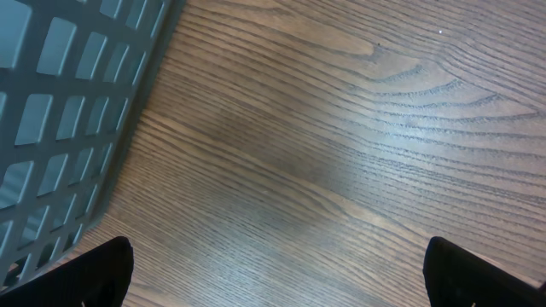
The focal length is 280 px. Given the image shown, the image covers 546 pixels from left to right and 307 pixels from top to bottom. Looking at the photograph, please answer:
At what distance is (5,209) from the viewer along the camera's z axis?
5.52 inches

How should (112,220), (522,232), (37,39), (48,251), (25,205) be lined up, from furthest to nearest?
(112,220), (522,232), (48,251), (25,205), (37,39)

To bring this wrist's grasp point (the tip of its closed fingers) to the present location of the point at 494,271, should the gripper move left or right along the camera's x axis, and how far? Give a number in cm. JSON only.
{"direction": "right", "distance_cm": 5.3}

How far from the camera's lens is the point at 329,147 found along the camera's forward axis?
0.774 feet

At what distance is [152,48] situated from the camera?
0.213m

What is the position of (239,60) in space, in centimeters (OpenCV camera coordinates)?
(-3.0, -8.1, 23.7)

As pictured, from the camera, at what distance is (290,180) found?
24.4 centimetres

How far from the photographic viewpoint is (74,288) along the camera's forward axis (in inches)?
2.81

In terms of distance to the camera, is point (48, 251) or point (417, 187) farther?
point (417, 187)

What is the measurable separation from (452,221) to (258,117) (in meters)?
0.185

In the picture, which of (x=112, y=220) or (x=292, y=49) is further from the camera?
(x=112, y=220)

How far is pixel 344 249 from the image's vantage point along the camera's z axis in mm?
245

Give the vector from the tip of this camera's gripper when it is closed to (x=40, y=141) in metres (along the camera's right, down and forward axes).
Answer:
(-0.120, -0.041, 0.047)

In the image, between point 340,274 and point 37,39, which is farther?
point 340,274

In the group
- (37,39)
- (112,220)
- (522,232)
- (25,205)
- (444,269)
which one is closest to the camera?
(444,269)

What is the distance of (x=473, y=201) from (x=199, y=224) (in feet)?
0.784

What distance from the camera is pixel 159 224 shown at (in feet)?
0.869

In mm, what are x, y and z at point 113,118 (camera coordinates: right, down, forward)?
(-118, -26, 201)

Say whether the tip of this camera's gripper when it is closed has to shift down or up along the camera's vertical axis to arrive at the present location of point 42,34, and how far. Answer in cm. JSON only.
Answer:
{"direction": "up", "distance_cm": 8.5}

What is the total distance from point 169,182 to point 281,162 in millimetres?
107

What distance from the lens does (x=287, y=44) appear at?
23.1 cm

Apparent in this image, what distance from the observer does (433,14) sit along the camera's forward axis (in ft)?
0.702

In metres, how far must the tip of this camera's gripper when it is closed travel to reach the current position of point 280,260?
0.171

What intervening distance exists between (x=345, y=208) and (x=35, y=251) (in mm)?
225

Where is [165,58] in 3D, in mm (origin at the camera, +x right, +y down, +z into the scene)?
(-98, -85, 246)

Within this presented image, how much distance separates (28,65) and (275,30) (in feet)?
0.552

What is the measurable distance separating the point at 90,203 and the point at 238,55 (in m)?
0.172
